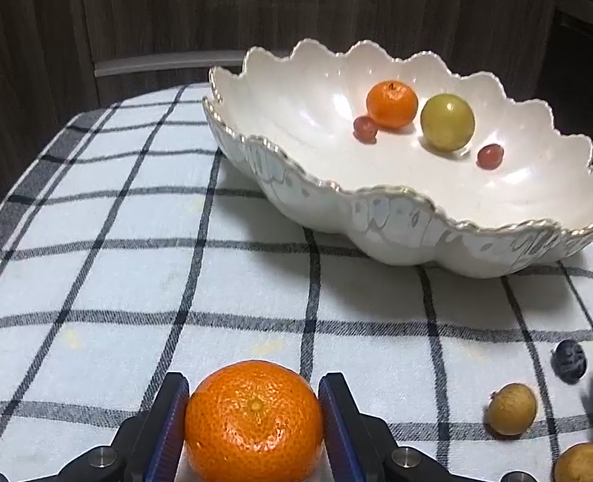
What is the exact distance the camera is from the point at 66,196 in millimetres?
243

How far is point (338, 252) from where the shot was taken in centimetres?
22.3

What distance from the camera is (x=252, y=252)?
0.217m

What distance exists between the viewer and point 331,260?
218mm

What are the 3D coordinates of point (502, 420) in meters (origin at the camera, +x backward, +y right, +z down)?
(-0.135, 0.087, 0.070)

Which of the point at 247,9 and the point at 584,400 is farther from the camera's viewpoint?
the point at 247,9

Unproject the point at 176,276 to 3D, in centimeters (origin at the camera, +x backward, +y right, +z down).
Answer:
(-19.8, -6.2, 1.8)

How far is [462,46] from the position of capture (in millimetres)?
744

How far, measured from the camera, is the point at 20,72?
0.683m

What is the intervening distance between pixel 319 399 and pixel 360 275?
107 mm

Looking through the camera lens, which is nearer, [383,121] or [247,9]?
[383,121]

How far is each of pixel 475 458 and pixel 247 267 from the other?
0.479ft

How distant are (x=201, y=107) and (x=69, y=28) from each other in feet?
1.864

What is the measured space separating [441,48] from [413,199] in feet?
2.555

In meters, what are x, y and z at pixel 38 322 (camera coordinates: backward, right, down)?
(-0.164, -0.128, 0.038)

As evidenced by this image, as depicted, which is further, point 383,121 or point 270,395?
point 383,121

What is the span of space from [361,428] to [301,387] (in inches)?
1.14

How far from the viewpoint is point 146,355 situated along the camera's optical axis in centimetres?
16.0

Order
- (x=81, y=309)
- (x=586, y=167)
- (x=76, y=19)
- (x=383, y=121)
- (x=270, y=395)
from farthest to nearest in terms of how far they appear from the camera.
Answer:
1. (x=76, y=19)
2. (x=383, y=121)
3. (x=586, y=167)
4. (x=81, y=309)
5. (x=270, y=395)

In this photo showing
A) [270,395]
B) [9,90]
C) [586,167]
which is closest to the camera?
[270,395]

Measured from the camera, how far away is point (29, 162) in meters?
0.841

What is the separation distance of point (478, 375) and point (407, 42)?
76.7 centimetres

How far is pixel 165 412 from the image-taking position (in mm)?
85
